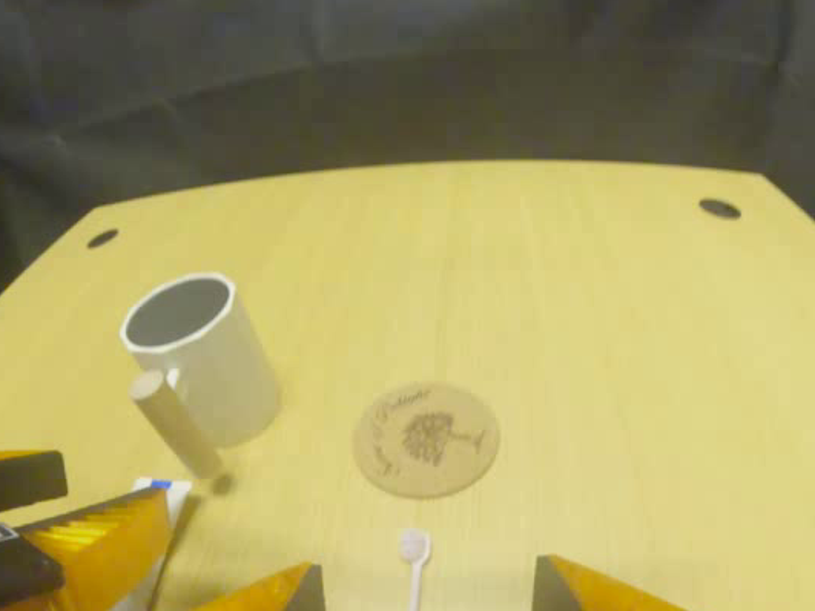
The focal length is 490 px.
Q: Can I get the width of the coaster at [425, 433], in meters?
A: 0.079m.
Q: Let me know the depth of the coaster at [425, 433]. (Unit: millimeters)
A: 270mm.
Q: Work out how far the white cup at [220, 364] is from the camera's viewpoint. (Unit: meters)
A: 0.237m.
